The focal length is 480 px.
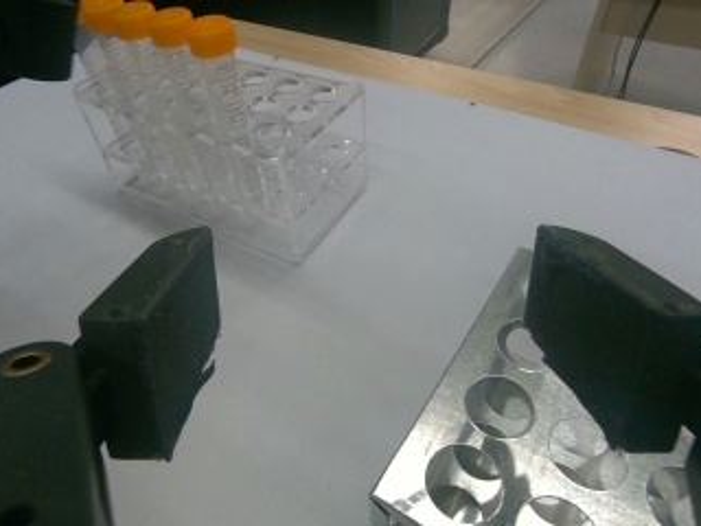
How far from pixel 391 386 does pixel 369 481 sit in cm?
4.3

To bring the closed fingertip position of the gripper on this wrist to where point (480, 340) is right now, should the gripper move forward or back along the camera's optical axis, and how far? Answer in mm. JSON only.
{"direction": "forward", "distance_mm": 33}

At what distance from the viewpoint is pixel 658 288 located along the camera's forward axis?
0.075m

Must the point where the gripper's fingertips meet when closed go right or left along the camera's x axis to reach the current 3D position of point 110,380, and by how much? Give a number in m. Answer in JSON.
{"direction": "left", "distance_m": 0.041}

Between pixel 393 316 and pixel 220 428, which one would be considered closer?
pixel 220 428

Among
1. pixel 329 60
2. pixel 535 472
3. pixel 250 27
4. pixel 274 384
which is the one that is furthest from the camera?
pixel 250 27

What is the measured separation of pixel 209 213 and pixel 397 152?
141 mm

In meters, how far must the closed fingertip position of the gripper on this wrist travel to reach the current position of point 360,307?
0.137

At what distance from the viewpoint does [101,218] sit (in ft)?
1.003

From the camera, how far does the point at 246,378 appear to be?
22.2cm

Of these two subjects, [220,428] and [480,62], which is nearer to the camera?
[220,428]

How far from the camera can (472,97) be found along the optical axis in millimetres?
438

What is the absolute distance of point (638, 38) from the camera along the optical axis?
4.100 feet

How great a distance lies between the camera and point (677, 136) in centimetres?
38.4

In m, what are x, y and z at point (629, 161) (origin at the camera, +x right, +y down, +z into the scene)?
(0.190, -0.070, 0.328)

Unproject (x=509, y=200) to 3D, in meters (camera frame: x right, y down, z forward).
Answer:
(0.101, -0.040, 0.304)

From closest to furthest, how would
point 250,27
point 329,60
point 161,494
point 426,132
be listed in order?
point 161,494, point 426,132, point 329,60, point 250,27

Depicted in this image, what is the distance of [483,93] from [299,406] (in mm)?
350

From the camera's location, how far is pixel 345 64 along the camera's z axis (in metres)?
0.492

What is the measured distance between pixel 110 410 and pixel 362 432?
5.83 inches

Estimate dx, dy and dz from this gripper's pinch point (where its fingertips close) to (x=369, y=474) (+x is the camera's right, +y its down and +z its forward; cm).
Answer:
(0.1, 7.8, 7.8)

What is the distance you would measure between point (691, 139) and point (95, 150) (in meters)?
0.467

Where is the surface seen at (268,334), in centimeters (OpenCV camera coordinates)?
(-4.1, 3.6, 23.9)

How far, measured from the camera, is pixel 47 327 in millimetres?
246

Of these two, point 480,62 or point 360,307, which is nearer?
point 360,307

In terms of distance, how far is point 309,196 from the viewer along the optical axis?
0.853 feet

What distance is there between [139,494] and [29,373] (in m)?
0.154
